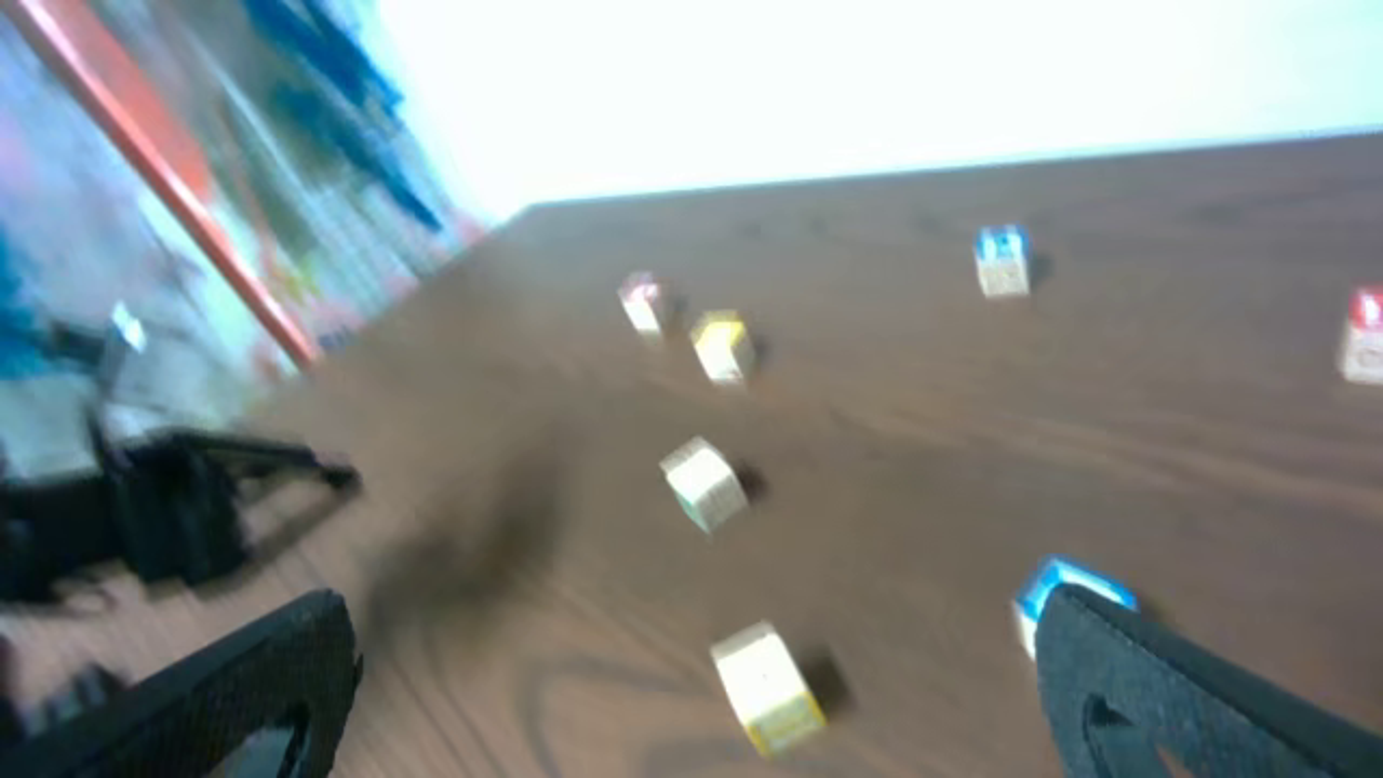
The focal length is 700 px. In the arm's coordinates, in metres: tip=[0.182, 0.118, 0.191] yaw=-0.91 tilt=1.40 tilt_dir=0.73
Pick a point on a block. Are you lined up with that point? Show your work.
Block: pixel (774, 705)
Spot straight below the gripper: below the image
Error right in the image ≈ -0.036 m
Error up in the image ≈ 0.096 m
Image right, in the arm's axes = (cos(yaw), sin(yaw)) = (cos(-0.91), sin(-0.91)) = (0.614, -0.790)
Image up, in the arm's axes = (-sin(yaw), cos(yaw)) = (0.790, 0.614)
Move = error right * image right + error up * image up = -0.036 * (0.614, -0.790) + 0.096 * (0.790, 0.614) = (0.054, 0.087) m
Goal = tip + move = (0.182, 0.118) + (0.054, 0.087) = (0.236, 0.205) m
Distance to move = sqrt(0.054^2 + 0.087^2) = 0.102 m
Lined up (within 0.02 m)? 0.102 >= 0.02, so no
